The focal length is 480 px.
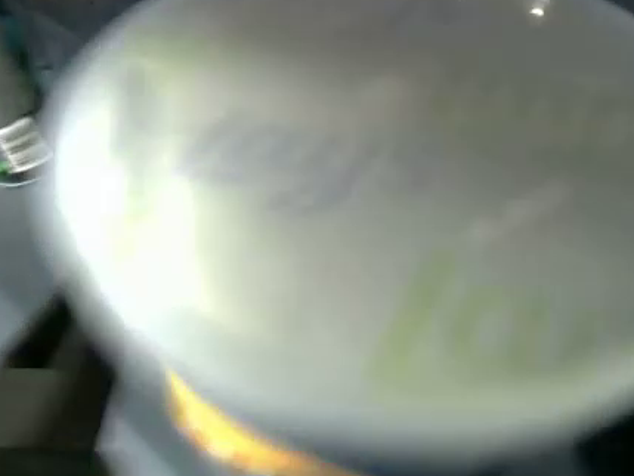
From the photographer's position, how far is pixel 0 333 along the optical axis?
0.26 metres

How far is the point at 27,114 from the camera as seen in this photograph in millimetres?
299

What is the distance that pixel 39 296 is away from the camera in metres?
0.27

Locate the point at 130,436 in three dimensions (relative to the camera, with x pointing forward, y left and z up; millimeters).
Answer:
(228, 89, -96)

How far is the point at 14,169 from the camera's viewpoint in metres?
0.32

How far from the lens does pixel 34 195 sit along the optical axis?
0.32 m

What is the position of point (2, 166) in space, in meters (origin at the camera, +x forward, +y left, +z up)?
(0.312, 0.208, 0.047)

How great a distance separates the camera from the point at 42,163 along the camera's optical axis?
1.067 feet

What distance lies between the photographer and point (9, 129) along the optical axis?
29.5cm

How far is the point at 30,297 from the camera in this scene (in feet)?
0.90

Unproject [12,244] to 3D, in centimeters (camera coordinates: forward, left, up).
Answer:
(29.7, 19.2, -0.4)

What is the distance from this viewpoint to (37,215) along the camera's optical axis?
312mm
